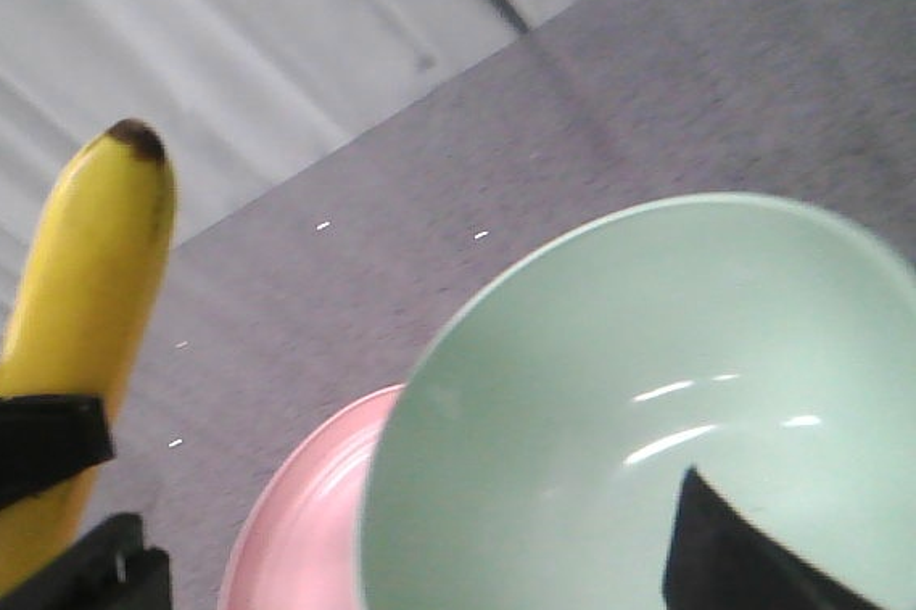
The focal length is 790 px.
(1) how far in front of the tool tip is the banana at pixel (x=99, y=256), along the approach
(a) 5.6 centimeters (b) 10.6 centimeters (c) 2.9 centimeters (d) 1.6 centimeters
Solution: b
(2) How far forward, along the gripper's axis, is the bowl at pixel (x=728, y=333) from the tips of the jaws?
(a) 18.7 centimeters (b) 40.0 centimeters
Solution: a
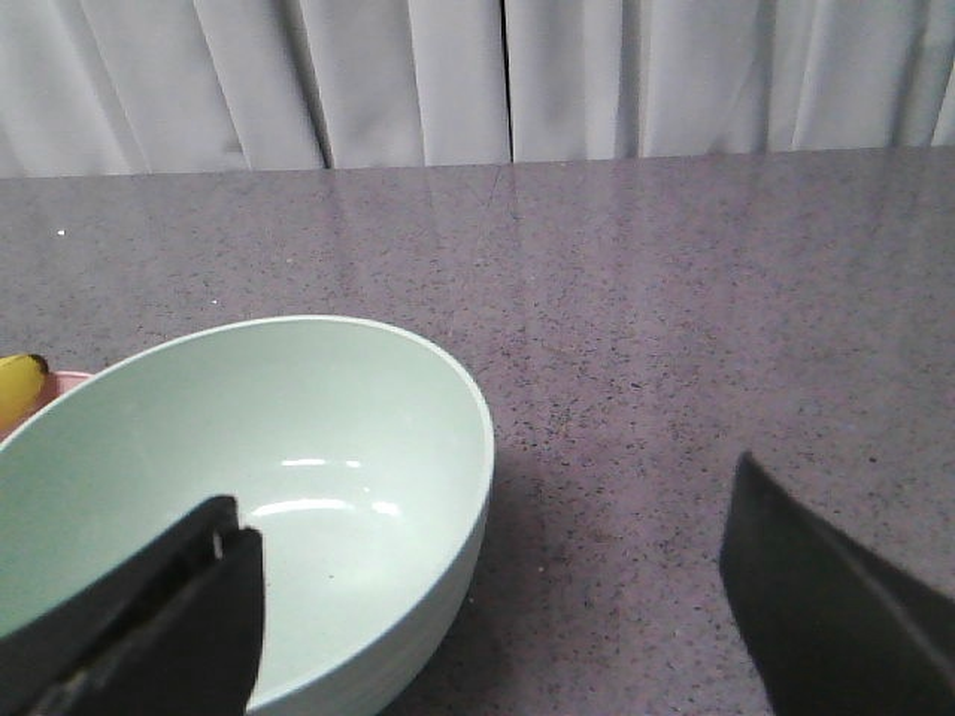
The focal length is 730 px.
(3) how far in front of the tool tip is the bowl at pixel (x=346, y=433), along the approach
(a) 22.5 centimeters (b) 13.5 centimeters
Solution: a
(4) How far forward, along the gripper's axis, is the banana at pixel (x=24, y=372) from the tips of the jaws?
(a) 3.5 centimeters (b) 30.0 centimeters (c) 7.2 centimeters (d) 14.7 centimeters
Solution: b
